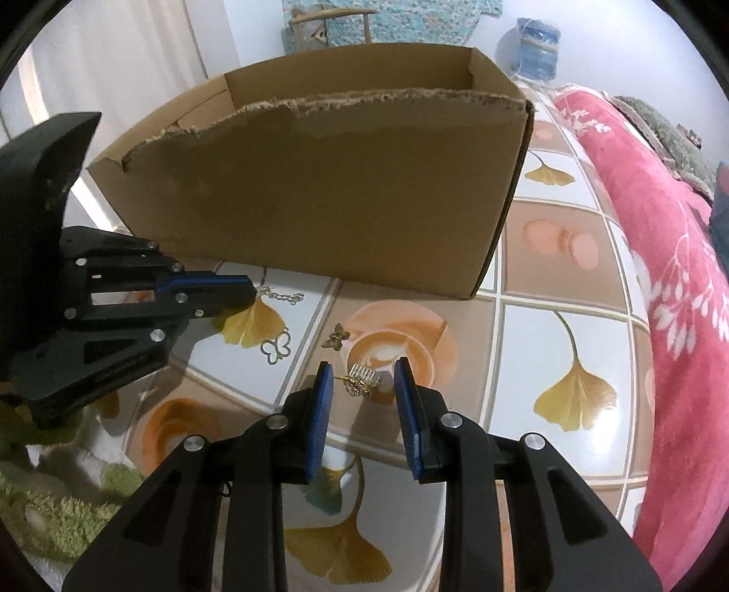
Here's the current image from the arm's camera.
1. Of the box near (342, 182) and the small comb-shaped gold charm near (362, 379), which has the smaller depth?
box
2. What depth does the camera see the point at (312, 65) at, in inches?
8.7
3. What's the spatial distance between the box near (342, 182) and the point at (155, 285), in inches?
4.4
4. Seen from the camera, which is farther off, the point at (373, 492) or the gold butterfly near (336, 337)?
gold butterfly near (336, 337)
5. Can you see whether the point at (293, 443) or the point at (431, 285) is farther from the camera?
point at (431, 285)
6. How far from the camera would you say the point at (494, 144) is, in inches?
2.9
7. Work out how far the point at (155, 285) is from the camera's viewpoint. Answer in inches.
4.8
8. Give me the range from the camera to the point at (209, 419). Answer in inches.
5.1
